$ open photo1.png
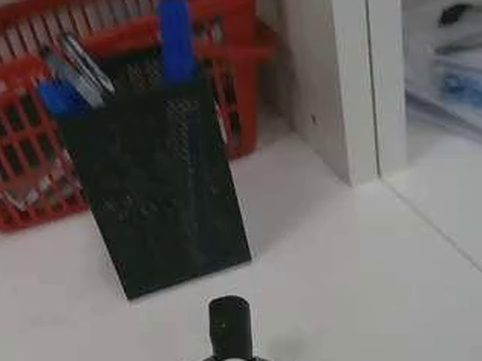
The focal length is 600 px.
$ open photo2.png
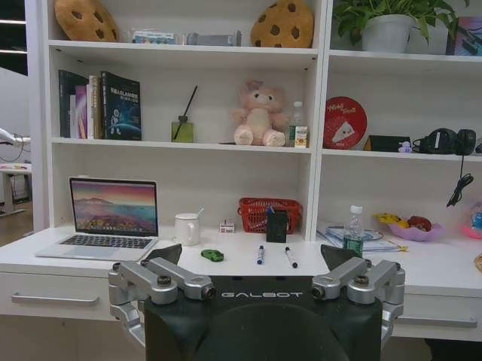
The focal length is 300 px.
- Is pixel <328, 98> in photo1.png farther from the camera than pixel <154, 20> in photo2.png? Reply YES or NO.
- NO.
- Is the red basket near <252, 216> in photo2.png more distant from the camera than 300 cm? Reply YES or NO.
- NO.
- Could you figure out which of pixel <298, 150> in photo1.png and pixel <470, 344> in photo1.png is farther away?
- Pixel <298, 150> in photo1.png.
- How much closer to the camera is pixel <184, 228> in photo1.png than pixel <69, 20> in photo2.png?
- 72.3 cm.
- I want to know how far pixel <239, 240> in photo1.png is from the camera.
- 31.6 cm.
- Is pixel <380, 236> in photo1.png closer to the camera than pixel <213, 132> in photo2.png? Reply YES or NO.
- YES.
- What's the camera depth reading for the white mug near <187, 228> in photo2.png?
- 97.6 cm.
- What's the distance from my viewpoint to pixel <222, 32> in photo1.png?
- 37.4 cm.
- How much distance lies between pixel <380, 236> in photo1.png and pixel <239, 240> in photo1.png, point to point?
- 7.6 cm.
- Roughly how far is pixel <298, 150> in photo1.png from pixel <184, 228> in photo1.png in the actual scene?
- 14.4 cm.
